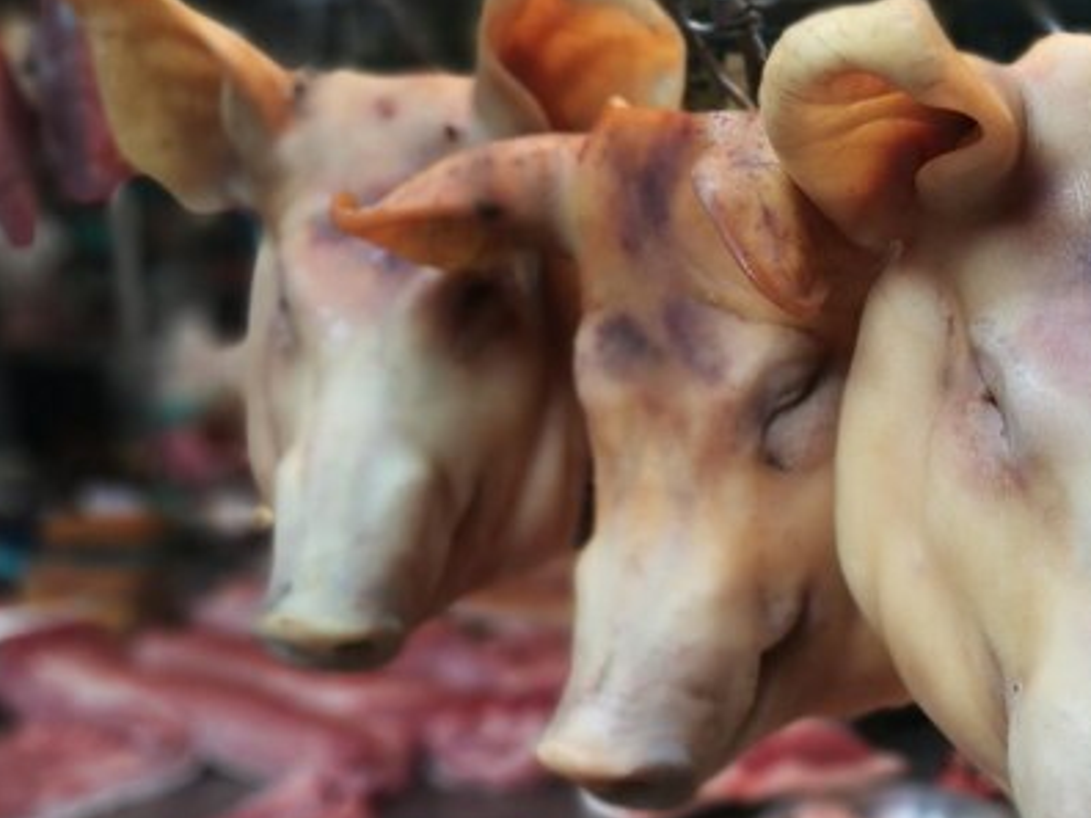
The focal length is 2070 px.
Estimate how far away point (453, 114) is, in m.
1.029
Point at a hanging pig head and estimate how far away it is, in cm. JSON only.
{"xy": [359, 326], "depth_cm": 100.5}
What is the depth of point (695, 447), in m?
0.893
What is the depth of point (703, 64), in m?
1.023
